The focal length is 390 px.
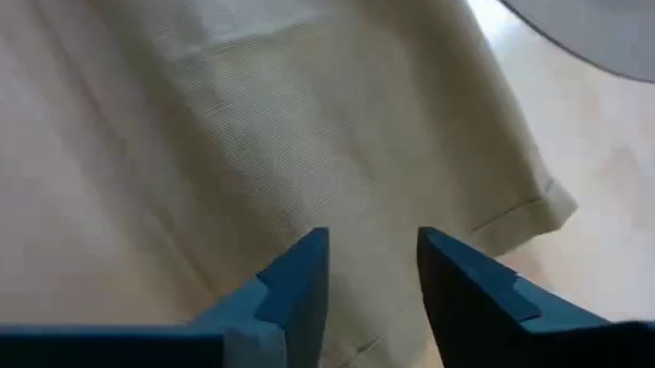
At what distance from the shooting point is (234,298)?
0.066 metres

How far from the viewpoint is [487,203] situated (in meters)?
0.159

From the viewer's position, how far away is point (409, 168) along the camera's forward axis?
152 mm

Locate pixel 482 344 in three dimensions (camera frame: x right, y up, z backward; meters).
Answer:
(0.027, -0.028, -0.067)

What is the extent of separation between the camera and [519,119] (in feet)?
0.524

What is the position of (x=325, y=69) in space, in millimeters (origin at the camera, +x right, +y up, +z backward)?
(-1, 43, -146)

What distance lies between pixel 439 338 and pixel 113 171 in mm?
105

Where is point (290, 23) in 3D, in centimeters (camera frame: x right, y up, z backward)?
(-1.3, 5.9, -14.4)

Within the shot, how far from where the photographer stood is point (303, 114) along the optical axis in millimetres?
139

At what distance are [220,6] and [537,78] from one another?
0.150 metres

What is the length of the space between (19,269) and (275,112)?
0.087m

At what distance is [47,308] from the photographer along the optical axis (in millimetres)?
115

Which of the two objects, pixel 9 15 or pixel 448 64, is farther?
pixel 448 64

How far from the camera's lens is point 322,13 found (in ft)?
0.488

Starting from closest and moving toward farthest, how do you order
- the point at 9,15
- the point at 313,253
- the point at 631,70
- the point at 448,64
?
the point at 313,253 < the point at 9,15 < the point at 448,64 < the point at 631,70

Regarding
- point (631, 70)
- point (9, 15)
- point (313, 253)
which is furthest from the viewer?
point (631, 70)

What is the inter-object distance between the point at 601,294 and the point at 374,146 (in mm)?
138

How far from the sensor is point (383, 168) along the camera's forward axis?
0.486 feet

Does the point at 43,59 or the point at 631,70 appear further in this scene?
the point at 631,70

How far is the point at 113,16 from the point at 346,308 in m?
0.120

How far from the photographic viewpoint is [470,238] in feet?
0.517

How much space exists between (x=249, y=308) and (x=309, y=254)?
0.080 feet

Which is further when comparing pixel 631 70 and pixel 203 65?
pixel 631 70
